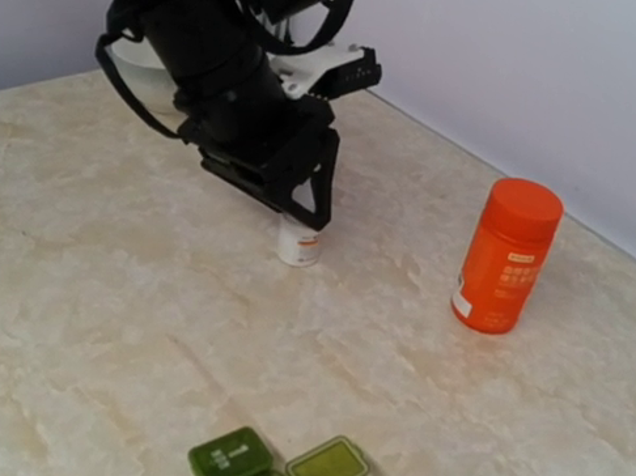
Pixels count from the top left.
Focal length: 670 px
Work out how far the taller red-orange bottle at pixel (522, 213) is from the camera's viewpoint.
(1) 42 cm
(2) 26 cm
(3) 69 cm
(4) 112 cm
1
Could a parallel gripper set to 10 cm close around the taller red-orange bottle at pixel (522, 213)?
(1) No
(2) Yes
2
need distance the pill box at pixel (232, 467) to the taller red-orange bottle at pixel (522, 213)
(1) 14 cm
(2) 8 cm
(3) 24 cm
3
